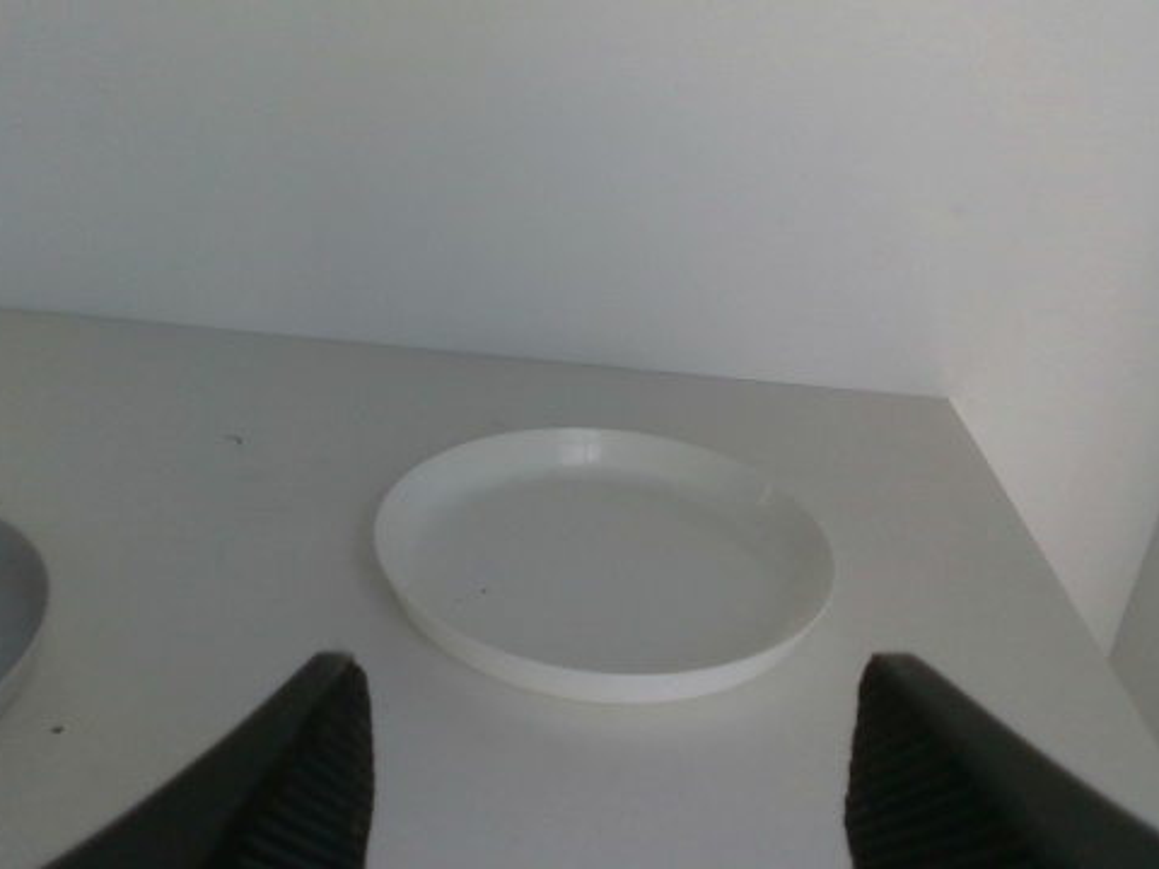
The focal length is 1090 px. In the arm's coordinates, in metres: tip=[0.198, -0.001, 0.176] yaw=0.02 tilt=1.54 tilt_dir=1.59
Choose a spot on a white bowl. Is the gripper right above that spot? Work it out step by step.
White bowl: at (607, 561)
Where the gripper would land: below the picture
Offset right in the picture ≈ 0.017 m
Offset up in the picture ≈ 0.308 m
Picture right, in the arm's axes = (cos(yaw), sin(yaw)) = (cos(0.02), sin(0.02)) = (1.000, 0.020)
Picture up, in the arm's axes = (-sin(yaw), cos(yaw)) = (-0.020, 1.000)
Move = offset right × picture right + offset up × picture up = 0.017 × (1.000, 0.020) + 0.308 × (-0.020, 1.000) = (0.011, 0.308) m
Target = tip + move = (0.198, -0.001) + (0.011, 0.308) = (0.209, 0.307) m
Distance to move = √(0.011² + 0.308²) = 0.308 m
Lined up (within 0.02 m)? 0.308 ≥ 0.02, so no
